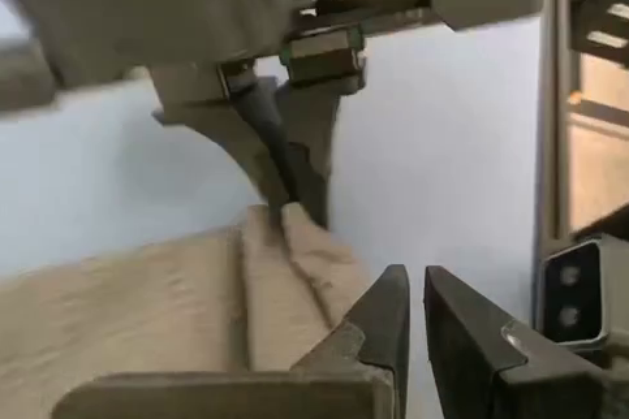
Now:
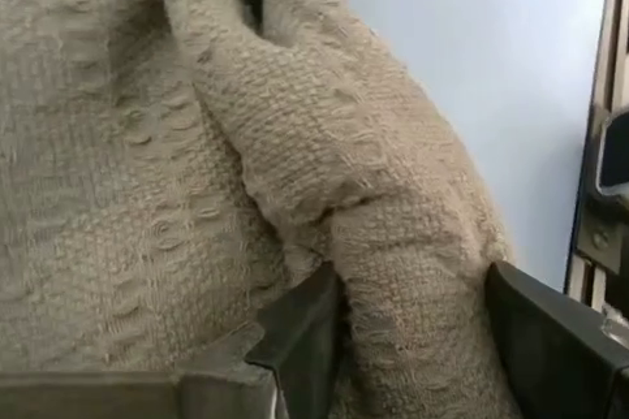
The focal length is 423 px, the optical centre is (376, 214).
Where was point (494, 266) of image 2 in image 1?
on the gripper
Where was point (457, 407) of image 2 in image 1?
out of view
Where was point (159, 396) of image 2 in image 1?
on the gripper
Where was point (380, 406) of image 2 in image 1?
out of view
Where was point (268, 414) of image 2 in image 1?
on the gripper
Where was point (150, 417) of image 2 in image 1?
on the gripper
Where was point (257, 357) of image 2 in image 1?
on the gripper
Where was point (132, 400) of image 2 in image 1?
on the gripper
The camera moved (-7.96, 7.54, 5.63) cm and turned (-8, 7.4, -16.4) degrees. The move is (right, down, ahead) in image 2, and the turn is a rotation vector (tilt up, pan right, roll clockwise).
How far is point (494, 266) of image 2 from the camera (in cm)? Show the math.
Same point in image 1: it moves with the camera, so can't triangulate
Depth ~ 10.2 cm
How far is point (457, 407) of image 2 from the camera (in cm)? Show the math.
Same point in image 1: out of view, so can't triangulate
Depth ~ 9.1 cm
